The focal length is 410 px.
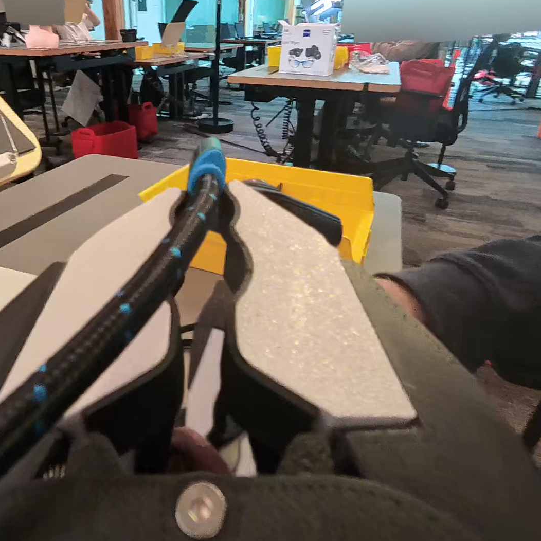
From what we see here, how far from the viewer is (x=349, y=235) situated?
68.0 centimetres

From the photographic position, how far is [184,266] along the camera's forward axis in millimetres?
100

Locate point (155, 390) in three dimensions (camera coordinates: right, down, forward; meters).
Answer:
(-0.020, 0.020, 0.070)

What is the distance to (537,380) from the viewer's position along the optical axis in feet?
1.312

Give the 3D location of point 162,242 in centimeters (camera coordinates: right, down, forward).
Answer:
(-2.7, -0.7, 9.8)

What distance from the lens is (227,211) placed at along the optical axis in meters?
0.118

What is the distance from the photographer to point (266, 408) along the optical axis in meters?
0.072

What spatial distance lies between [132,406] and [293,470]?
2.6cm

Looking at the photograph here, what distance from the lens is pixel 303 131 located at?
6.428 ft

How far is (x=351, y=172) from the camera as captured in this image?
300.0 centimetres

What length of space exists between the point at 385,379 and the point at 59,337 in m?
0.057

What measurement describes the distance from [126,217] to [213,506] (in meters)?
0.072

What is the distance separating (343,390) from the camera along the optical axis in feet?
0.236

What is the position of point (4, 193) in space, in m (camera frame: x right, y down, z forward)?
(-0.542, -0.156, 0.753)

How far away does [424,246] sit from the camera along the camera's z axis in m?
2.250
